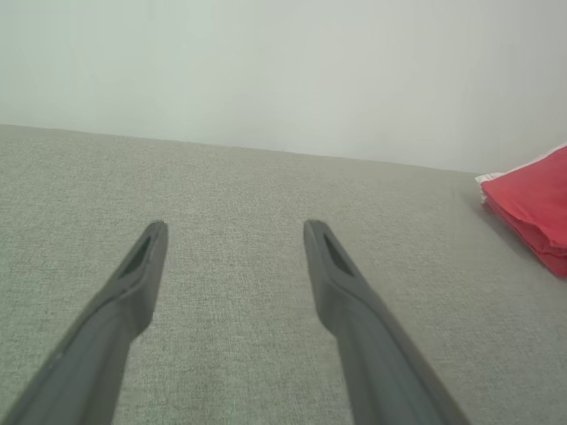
> So which is further, pixel x=206, y=115 or pixel x=417, y=184?
Pixel x=206, y=115
> From where this photo was taken, how far away is pixel x=281, y=34?
Approx. 22.2 in
> So how far away from us is pixel x=364, y=145 in this picture?
Approx. 28.6 in
> Say the depth of pixel x=240, y=296.
Approx. 9.0 in
> Need to know the nearer one: pixel x=323, y=138 or pixel x=479, y=300.
Pixel x=479, y=300
